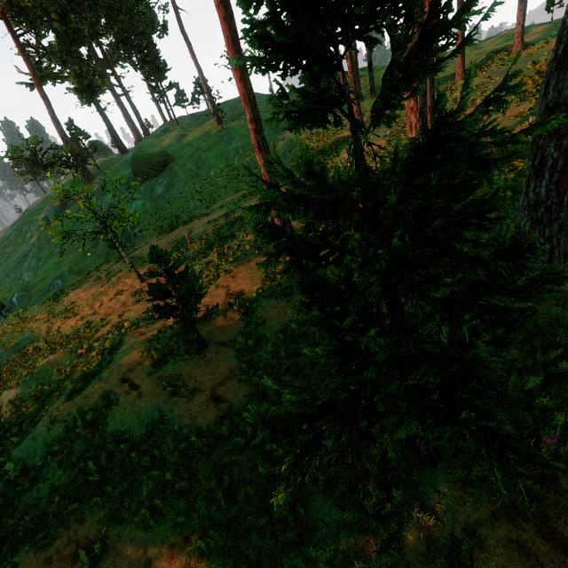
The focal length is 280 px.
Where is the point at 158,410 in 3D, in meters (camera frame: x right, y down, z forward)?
(-3.50, 3.52, 7.91)

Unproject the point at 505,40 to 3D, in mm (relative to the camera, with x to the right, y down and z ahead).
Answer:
(29214, -32141, 37469)

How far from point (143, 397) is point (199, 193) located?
2971 cm

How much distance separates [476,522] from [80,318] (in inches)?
877

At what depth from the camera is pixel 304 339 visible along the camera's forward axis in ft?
25.6

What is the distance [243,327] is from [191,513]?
4.92 meters

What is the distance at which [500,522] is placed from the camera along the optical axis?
382cm

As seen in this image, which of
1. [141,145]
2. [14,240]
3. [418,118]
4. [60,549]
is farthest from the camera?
[14,240]

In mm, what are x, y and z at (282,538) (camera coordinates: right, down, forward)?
(-22, 4267, 4766)

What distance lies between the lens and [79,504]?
7.13 m

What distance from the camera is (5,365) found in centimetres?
1836

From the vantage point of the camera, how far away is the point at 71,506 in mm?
7004

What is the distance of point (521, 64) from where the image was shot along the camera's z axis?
2120 cm

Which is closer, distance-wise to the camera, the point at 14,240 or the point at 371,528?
the point at 371,528

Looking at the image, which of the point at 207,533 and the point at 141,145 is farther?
the point at 141,145

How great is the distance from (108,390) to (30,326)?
1832 cm

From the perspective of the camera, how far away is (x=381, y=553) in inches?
156

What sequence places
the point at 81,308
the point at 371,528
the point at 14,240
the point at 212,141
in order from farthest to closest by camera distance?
the point at 14,240
the point at 212,141
the point at 81,308
the point at 371,528

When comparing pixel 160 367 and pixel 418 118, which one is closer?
pixel 160 367

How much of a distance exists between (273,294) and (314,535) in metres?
6.76

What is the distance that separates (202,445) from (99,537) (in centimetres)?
289

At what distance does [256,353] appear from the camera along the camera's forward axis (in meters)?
8.20

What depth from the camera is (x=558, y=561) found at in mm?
3398
